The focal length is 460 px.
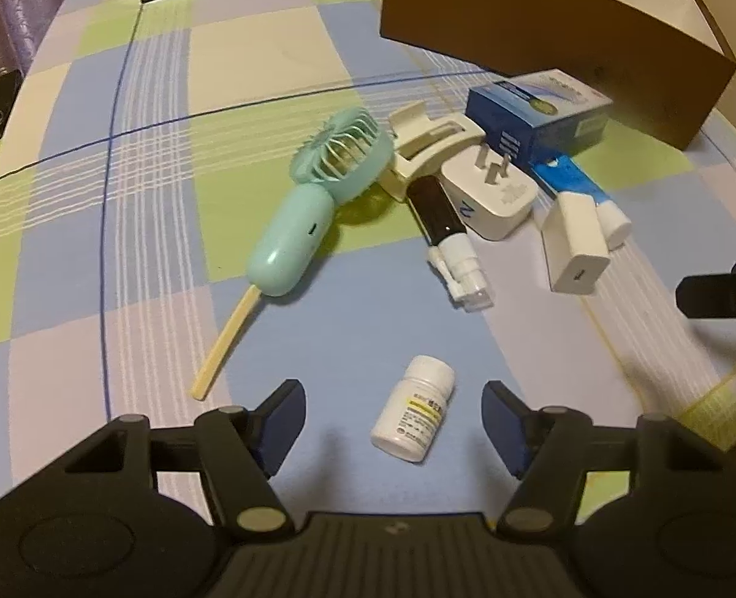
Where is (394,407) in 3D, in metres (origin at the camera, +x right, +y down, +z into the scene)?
(0.012, 0.050, 0.210)

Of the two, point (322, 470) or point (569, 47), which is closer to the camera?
point (322, 470)

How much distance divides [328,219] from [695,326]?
0.270 meters

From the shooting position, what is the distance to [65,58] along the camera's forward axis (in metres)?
0.397

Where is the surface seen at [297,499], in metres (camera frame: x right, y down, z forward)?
(-0.036, 0.099, 0.210)

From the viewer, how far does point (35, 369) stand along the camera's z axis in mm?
229

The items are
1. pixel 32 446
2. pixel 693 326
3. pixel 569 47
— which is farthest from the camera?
pixel 569 47

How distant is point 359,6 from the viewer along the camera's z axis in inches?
18.17

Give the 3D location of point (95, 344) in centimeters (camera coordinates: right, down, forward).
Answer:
(-16.6, 2.8, 24.2)

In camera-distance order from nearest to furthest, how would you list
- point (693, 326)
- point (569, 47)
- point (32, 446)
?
point (32, 446)
point (693, 326)
point (569, 47)

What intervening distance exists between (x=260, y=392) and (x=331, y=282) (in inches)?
3.09

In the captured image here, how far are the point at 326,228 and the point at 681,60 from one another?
350 millimetres

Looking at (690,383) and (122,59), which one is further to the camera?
(122,59)

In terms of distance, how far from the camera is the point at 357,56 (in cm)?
40.3

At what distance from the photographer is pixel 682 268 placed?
11.68 inches

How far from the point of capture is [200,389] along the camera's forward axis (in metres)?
0.230

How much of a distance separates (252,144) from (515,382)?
0.838 ft

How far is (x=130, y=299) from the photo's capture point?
25.9cm

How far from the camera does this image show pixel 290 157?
0.327m

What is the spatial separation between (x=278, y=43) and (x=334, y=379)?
35.3 centimetres

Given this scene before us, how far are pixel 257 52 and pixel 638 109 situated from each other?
382 millimetres

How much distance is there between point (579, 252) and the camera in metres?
0.247

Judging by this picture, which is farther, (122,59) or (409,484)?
(122,59)
